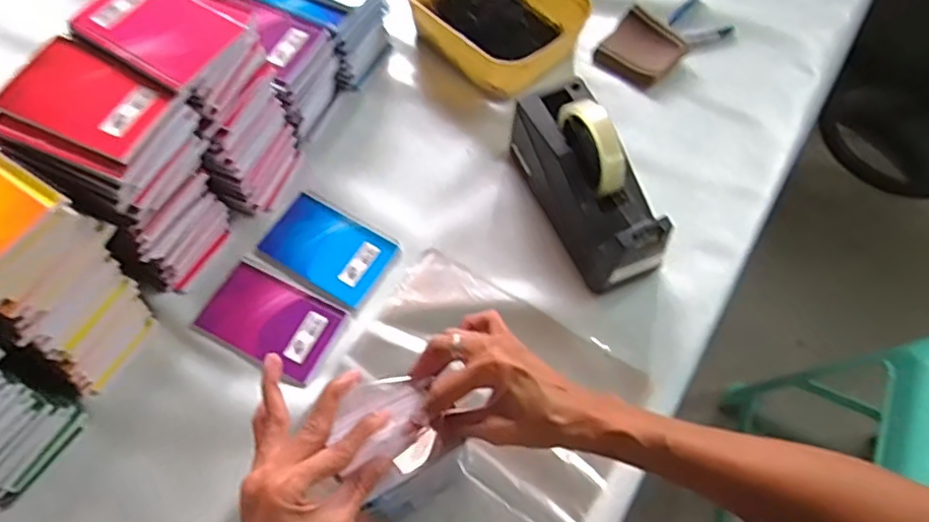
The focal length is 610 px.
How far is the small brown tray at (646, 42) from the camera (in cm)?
73.7
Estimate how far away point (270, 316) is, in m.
0.598
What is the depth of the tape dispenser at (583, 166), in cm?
60.2
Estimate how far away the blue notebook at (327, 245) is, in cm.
63.8
